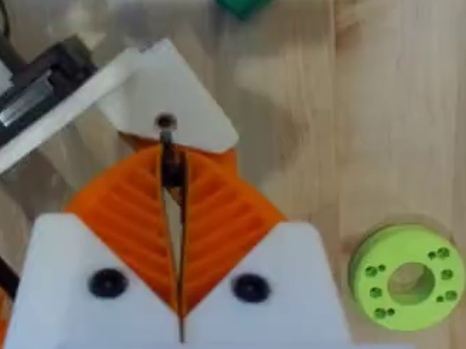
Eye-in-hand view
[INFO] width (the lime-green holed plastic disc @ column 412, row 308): 0.09 m
